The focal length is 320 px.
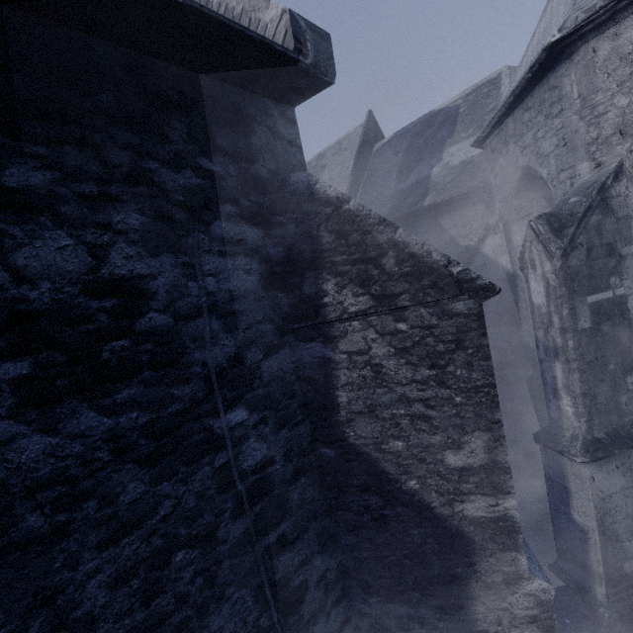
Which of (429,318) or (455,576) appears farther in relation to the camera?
(455,576)

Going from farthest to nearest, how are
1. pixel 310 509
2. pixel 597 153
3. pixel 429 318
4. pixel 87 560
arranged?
pixel 597 153 → pixel 310 509 → pixel 429 318 → pixel 87 560

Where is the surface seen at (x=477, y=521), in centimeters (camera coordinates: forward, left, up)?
(266, -135, -173)

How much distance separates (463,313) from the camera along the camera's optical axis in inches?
97.3

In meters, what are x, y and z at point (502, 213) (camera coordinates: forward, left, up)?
(6.62, -3.90, 2.16)

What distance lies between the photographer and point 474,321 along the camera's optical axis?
2461mm

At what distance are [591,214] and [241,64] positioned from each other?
439cm

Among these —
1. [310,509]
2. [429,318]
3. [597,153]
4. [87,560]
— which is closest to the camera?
[87,560]

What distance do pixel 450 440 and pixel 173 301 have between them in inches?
95.0

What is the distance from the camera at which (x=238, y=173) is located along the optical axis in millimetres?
2615

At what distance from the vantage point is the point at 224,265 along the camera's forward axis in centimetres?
244

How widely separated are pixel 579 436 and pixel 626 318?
5.44ft

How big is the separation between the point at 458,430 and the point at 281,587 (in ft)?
6.15

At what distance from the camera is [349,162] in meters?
15.4

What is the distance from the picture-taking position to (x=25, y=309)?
1638 millimetres

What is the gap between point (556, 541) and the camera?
4680mm

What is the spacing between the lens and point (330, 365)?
9.19ft

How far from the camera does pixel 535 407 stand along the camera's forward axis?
682 cm

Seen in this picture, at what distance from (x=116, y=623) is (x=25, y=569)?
608 millimetres

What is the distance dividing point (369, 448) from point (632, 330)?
13.3ft

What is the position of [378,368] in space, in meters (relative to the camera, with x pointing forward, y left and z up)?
(2.69, -0.53, -0.44)

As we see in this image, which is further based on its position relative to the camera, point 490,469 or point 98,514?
point 490,469

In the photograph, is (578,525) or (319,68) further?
(578,525)
